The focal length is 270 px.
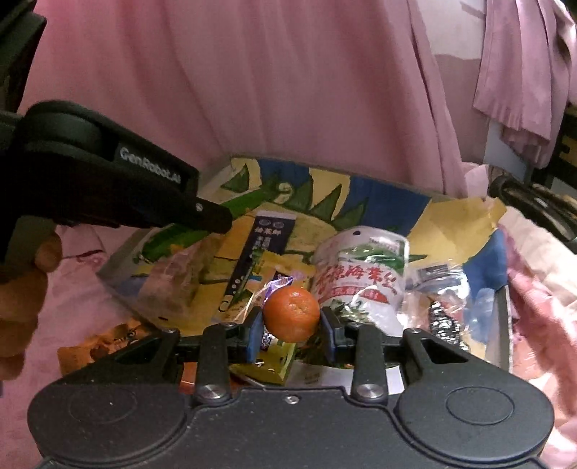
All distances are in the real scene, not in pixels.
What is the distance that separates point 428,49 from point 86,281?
1.508 feet

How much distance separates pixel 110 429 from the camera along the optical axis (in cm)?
3.6

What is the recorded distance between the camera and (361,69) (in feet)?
0.85

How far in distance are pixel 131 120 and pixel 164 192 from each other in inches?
11.89

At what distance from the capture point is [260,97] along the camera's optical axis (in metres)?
0.31

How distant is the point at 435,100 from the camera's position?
0.746 ft

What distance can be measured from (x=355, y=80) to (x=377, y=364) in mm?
315

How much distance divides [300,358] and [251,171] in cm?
26.5

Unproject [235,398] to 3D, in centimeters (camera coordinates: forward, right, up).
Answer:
(5.5, -1.3, -3.5)

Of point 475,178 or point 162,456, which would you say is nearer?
point 162,456

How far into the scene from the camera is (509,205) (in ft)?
1.08

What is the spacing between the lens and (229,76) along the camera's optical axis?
0.28m

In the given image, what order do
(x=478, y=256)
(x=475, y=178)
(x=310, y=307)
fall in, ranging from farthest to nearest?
1. (x=475, y=178)
2. (x=478, y=256)
3. (x=310, y=307)

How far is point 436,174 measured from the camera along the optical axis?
265 mm

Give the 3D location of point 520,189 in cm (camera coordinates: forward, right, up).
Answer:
(32.1, 38.2, 9.9)

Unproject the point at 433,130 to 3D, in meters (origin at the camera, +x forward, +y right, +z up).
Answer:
(0.240, 0.151, 0.126)

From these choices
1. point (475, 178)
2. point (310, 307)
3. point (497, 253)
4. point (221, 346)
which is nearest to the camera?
point (221, 346)

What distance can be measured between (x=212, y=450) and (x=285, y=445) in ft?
0.05

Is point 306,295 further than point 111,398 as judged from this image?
Yes

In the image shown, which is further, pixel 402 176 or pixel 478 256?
pixel 402 176

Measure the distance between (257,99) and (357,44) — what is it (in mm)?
146

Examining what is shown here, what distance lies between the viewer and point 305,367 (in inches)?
6.31

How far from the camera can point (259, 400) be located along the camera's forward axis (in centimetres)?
5.4
